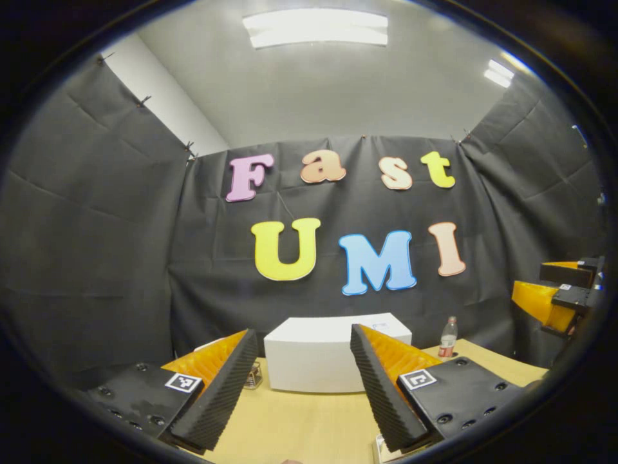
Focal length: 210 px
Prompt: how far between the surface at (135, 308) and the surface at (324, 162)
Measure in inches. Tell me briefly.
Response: Roughly 52.9 in.

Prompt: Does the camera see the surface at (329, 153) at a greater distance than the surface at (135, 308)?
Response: yes

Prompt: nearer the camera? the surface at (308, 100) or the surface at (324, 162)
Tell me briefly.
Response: I'd say the surface at (324, 162).

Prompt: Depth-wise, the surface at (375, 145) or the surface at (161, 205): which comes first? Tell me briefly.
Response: That would be the surface at (161, 205).

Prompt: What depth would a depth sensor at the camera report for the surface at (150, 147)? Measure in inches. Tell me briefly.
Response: It's about 33.8 in away.

